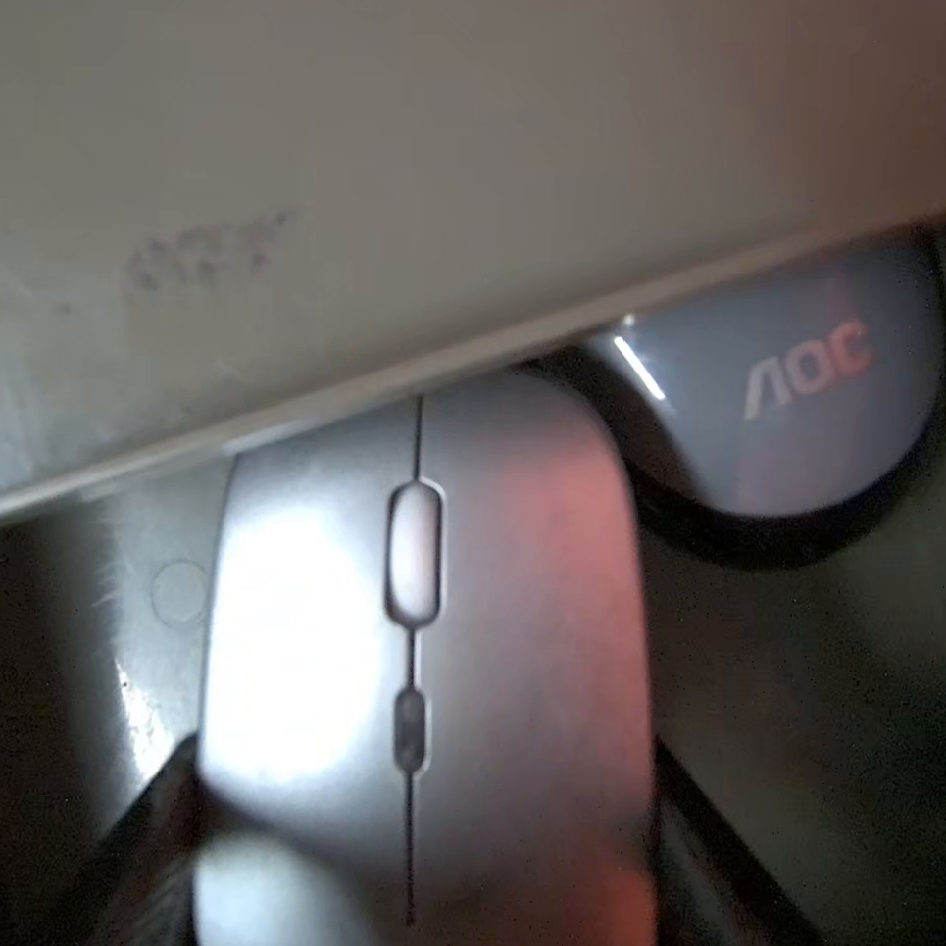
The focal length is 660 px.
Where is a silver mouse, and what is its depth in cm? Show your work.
Location: (424, 719)
Opposite edges: (205, 686), (647, 686)
Apparent span = 647 − 205 = 442 px
Actual span ≈ 5.9 cm
Depth = focal length × actual span / apparent span = 660 × 5.9 / 442 = 8.8 cm
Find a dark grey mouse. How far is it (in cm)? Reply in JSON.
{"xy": [765, 392], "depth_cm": 8.8}
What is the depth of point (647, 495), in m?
0.098
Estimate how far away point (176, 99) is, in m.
0.064
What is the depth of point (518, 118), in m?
0.064
